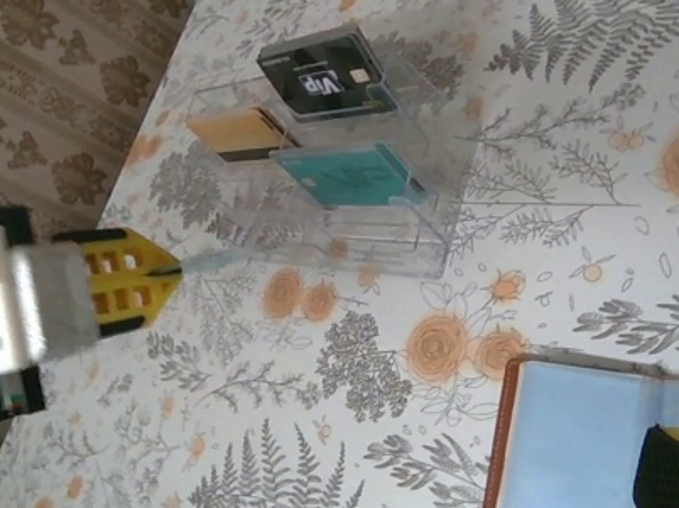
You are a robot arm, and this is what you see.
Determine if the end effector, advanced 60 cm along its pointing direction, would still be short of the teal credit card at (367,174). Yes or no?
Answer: No.
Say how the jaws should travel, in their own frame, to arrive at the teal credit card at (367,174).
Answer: 3.7 cm to the right, 7.7 cm down, 30.2 cm forward.
